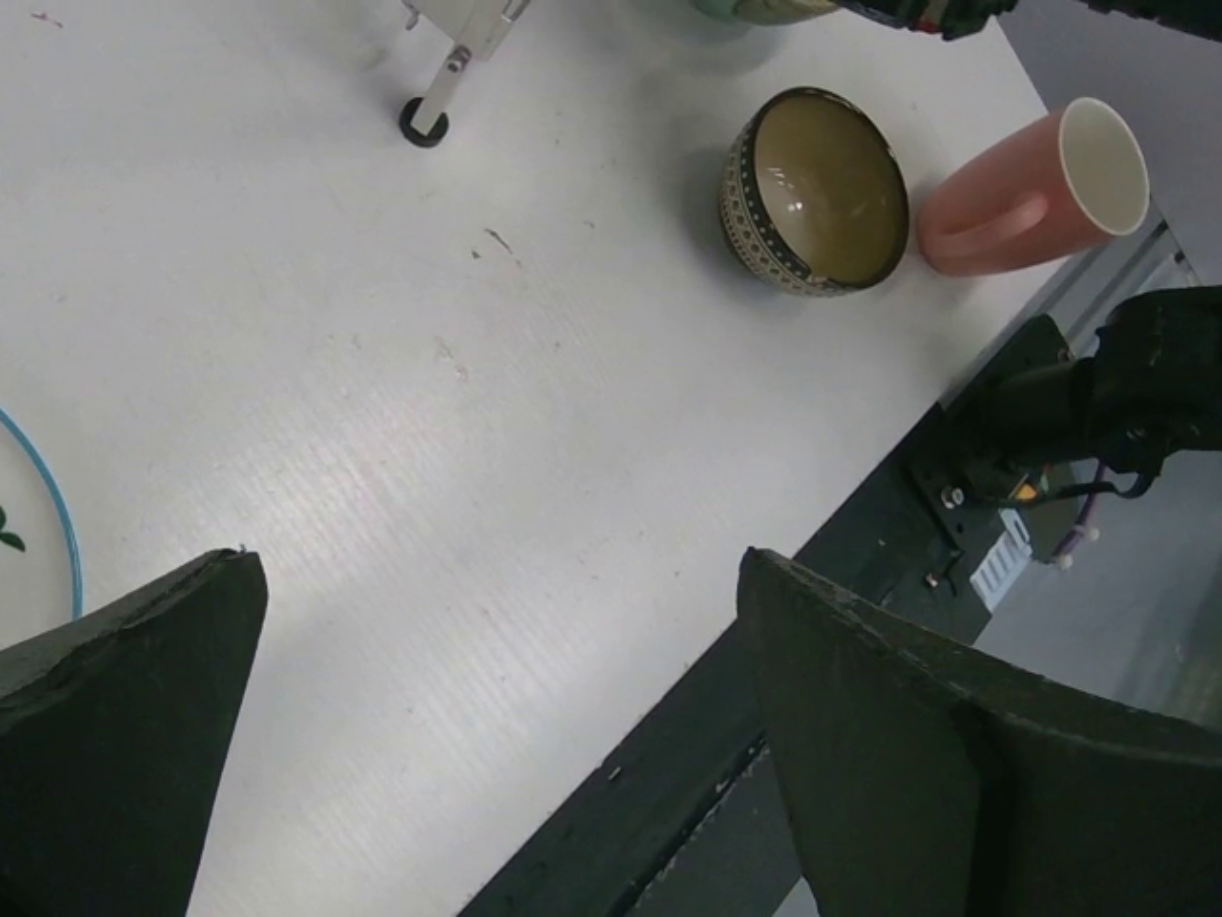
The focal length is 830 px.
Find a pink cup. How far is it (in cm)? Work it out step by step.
Pixel: (1047, 195)
Edges: (1010, 139), (1051, 258)
Size in the image = √((1051 − 1010)² + (258 − 139)²) = 126 px
Real size ≈ 7.3 cm
Distance from the camera = focal length × real size / size in the image = 830 × 7.3 / 126 = 48.1 cm
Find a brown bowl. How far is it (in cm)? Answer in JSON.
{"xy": [816, 191], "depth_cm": 46.3}
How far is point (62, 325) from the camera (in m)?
0.33
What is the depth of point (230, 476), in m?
0.35
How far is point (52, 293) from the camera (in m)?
0.33
